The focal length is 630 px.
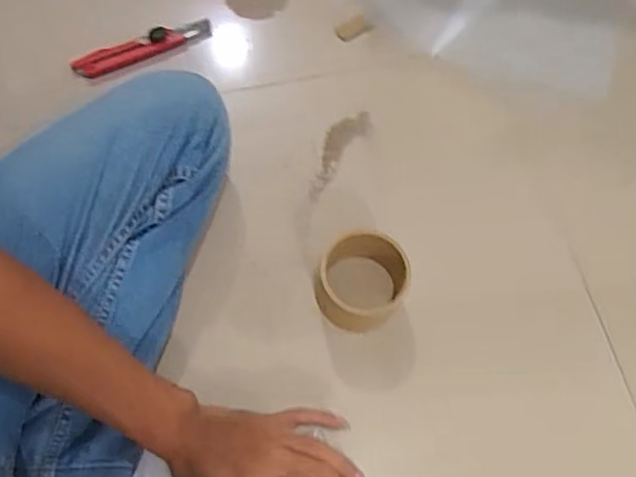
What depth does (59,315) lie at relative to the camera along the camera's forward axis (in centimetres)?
46.0

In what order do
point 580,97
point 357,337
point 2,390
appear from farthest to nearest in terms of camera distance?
point 580,97
point 357,337
point 2,390

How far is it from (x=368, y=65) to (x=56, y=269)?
43.5 centimetres

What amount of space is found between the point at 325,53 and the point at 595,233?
36.9 centimetres

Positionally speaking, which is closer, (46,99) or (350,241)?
(350,241)

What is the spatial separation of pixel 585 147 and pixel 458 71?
0.168m

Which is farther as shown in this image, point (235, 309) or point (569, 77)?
point (569, 77)

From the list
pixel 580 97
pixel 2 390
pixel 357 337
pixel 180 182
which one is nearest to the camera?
pixel 2 390

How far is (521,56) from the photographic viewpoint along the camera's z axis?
2.460 feet

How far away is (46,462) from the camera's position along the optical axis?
52.1 centimetres

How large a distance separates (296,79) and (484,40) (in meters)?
0.230

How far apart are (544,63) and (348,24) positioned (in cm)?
23.3

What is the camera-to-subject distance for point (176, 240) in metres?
0.576

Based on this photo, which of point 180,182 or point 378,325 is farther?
point 378,325

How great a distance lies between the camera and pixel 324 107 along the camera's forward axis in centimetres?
73.3

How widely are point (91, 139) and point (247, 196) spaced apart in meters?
0.171

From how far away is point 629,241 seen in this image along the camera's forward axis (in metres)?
0.676

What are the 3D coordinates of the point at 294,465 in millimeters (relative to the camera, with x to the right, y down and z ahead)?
(-20, 188, 517)

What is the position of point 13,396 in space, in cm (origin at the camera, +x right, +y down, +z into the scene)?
(-24.4, 12.6, 49.2)

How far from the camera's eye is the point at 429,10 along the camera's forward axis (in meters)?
0.793

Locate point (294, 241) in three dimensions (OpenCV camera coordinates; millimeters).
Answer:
(-25, 3, 651)

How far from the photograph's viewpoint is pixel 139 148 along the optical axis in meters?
0.564

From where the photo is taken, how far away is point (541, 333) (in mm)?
651
